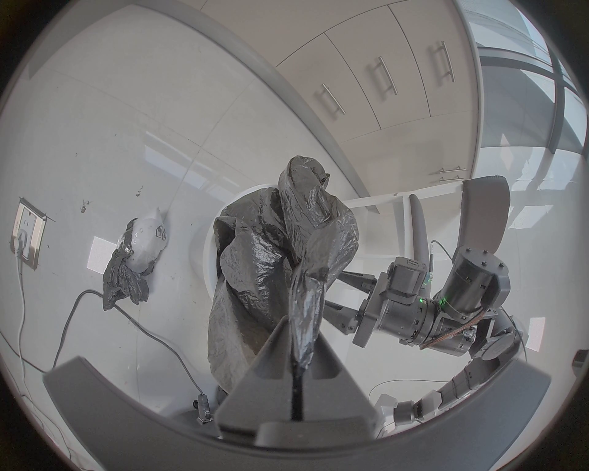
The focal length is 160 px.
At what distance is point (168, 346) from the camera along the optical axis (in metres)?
0.274

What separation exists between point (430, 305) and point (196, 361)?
53.7 centimetres

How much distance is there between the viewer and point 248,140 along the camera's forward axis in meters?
0.470

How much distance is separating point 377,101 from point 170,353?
104.2cm

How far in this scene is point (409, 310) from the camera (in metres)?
0.144

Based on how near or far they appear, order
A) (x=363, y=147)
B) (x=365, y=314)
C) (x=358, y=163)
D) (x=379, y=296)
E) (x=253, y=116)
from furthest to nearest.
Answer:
(x=358, y=163) → (x=363, y=147) → (x=253, y=116) → (x=379, y=296) → (x=365, y=314)

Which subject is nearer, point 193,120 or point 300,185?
point 300,185

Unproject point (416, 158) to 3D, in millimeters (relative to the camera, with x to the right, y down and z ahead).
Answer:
(619, -392, 636)

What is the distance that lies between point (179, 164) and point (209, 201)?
12.6 centimetres

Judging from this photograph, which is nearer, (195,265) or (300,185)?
(300,185)

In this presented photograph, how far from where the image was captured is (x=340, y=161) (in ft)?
2.867

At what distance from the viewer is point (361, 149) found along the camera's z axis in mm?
704

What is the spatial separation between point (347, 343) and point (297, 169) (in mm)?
1282

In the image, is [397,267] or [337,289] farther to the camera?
[337,289]

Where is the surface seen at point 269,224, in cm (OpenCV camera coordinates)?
(-1.8, -0.8, 11.6)

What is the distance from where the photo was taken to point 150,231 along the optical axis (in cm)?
22.3

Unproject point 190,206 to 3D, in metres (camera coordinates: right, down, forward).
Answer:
(-0.258, -0.072, 0.347)

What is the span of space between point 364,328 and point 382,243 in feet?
3.914

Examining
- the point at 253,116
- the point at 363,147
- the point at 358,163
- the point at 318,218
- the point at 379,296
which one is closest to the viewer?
the point at 318,218

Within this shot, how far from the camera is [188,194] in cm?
34.3

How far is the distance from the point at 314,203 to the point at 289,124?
0.706m

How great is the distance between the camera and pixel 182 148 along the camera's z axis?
1.054 ft

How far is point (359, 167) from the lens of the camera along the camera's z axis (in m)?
0.830
